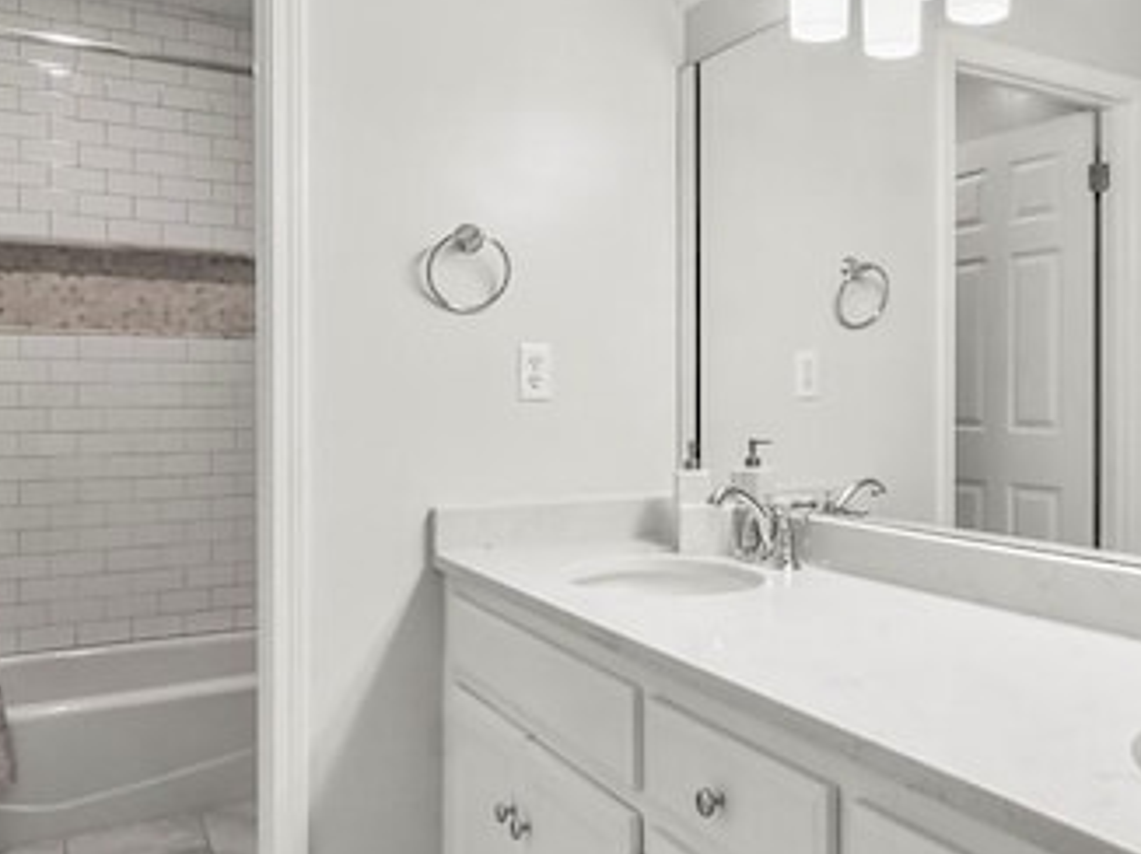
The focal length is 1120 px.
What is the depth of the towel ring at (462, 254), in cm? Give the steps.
Edges: (416, 270), (514, 270)
Physical size ≈ 18.8 cm
Size in the image = 514 - 416 = 98 px
Depth = focal length × physical size / size in the image = 1120 × 18.8 / 98 = 214.9 cm
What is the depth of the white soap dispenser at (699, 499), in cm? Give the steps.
Edges: (689, 442), (697, 556)
Physical size ≈ 22.1 cm
Size in the image = √((697 - 689)² + (556 - 442)²) = 114 px
Depth = focal length × physical size / size in the image = 1120 × 22.1 / 114 = 217.1 cm
